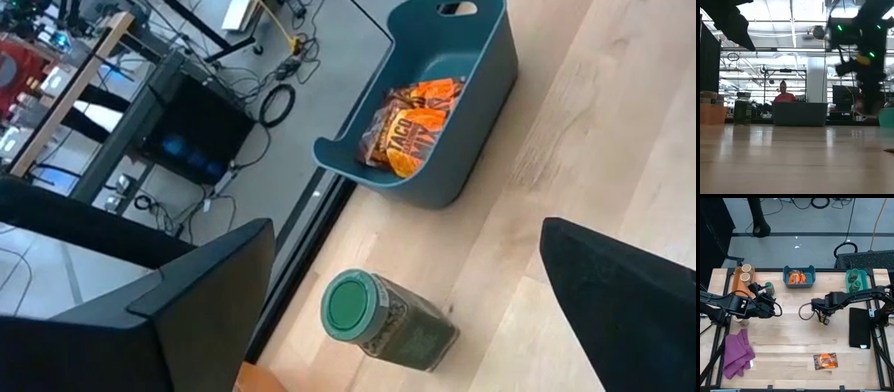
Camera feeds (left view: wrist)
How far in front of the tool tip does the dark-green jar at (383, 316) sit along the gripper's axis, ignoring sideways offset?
Around 106 millimetres.

